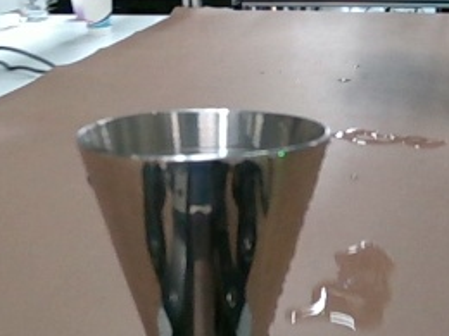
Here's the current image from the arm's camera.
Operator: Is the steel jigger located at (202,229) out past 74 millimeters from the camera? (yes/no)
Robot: yes
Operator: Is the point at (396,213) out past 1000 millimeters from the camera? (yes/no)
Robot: no
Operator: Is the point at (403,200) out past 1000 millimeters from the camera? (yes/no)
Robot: no
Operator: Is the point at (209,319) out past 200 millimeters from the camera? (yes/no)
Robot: no
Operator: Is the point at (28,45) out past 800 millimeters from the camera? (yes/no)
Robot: yes
